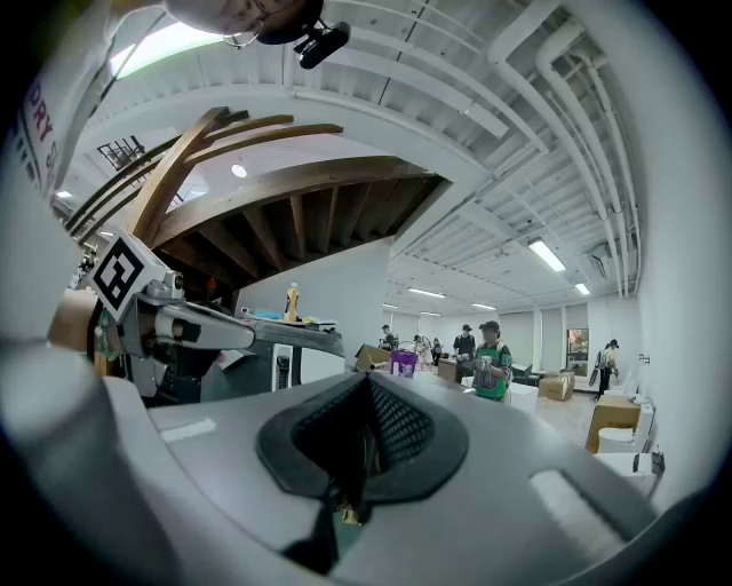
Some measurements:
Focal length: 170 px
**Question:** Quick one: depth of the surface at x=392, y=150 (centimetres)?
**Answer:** roughly 105.7 centimetres

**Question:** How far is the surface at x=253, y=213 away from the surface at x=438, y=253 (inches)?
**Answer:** roughly 114.4 inches

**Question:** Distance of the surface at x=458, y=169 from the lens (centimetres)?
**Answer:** roughly 110.5 centimetres

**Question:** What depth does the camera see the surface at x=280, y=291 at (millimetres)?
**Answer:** roughly 1852 millimetres

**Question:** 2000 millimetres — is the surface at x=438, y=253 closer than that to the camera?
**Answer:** no

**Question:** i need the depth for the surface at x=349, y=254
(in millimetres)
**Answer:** roughly 2199 millimetres

